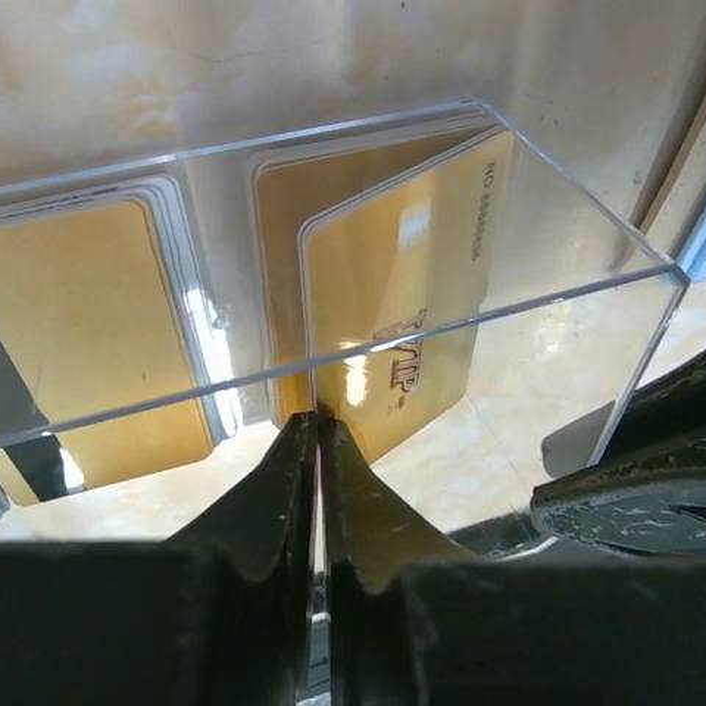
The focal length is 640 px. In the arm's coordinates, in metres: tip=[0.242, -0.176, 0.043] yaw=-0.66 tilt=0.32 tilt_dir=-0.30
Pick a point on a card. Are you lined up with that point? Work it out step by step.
Card: at (394, 246)
Going straight down, the gripper lands at: (289, 368)
Offset right in the picture ≈ 0.023 m
Offset up in the picture ≈ 0.039 m
Picture right, in the arm's axes = (cos(yaw), sin(yaw)) = (cos(-0.66), sin(-0.66)) = (0.790, -0.613)
Picture up, in the arm's axes = (-sin(yaw), cos(yaw)) = (0.613, 0.790)
Move = offset right · picture right + offset up · picture up = 0.023 · (0.790, -0.613) + 0.039 · (0.613, 0.790) = (0.042, 0.017) m
New position = tip + move = (0.242, -0.176) + (0.042, 0.017) = (0.284, -0.159) m
Distance to move = √(0.042² + 0.017²) = 0.045 m
Lined up (within 0.02 m)? 0.045 ≥ 0.02, so no
